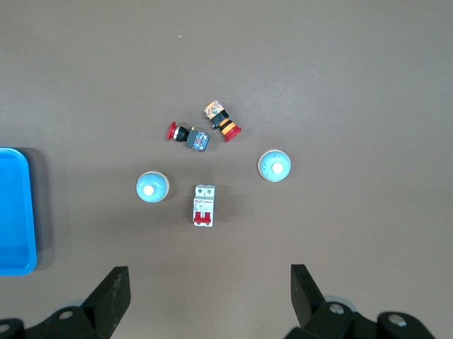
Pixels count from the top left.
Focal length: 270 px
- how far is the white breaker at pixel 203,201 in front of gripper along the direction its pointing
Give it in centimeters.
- 33.7cm
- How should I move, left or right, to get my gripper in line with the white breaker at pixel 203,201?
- left
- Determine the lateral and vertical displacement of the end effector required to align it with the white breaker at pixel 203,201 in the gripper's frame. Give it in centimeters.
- 3.1cm to the left and 3.6cm down
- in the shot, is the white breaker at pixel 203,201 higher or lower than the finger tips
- higher
